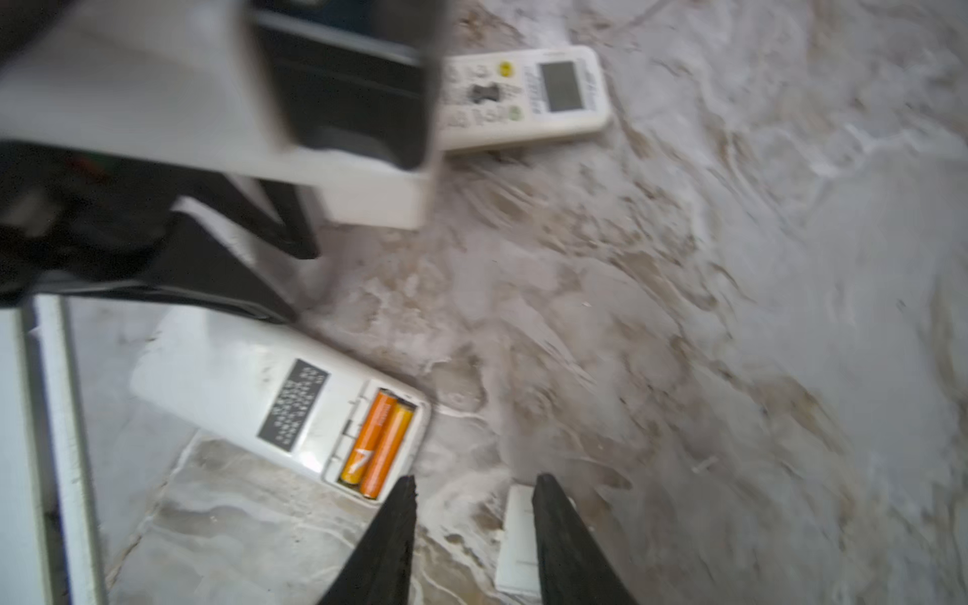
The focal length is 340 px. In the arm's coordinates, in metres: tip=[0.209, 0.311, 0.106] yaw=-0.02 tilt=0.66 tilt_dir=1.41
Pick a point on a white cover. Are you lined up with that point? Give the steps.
White cover: pixel (516, 545)
Spot straight below the gripper: (453, 432)
Error right in the image ≈ 0.034 m
Error up in the image ≈ -0.053 m
Image right, in the arm's axes = (cos(yaw), sin(yaw)) = (cos(-0.02), sin(-0.02)) = (1.000, -0.020)
Image up, in the arm's axes = (-sin(yaw), cos(yaw)) = (0.020, 1.000)
Move = error right · image right + error up · image up = 0.034 · (1.000, -0.020) + (-0.053) · (0.020, 1.000) = (0.033, -0.054) m
Goal = tip + move = (0.209, 0.311) + (0.033, -0.054) = (0.242, 0.257) m
Distance to move = √(0.033² + (-0.054)²) = 0.063 m
Lined up (within 0.02 m)? 0.063 ≥ 0.02, so no
